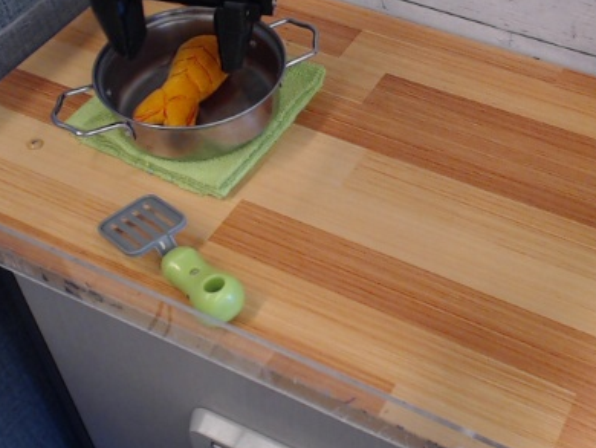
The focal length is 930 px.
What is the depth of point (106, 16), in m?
0.465
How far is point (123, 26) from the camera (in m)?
0.472
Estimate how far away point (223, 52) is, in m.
0.476
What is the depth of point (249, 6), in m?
0.461
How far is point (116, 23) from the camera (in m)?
0.468
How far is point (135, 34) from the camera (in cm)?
49.3
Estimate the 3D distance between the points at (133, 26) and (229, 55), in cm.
5.6
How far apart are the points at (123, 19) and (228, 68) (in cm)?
5.8
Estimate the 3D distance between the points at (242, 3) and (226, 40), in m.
0.027
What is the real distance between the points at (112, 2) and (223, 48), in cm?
5.8
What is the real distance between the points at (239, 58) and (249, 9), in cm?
2.9
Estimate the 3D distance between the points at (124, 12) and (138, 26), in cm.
2.5
